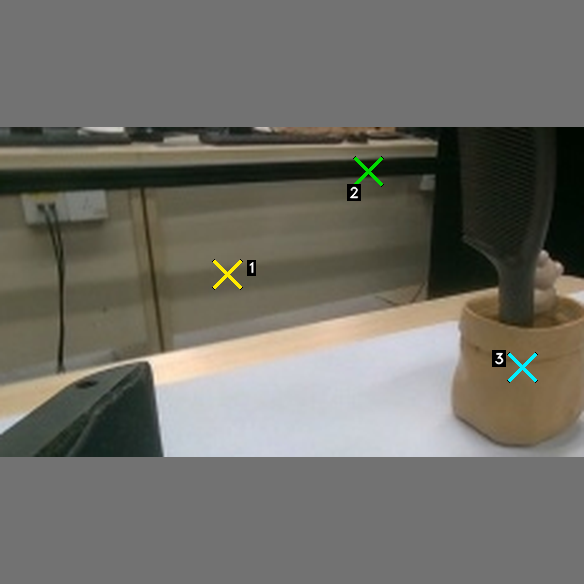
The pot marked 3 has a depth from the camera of 0.28 m.
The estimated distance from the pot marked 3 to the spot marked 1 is 1.35 m.
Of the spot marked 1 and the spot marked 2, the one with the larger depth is the spot marked 1.
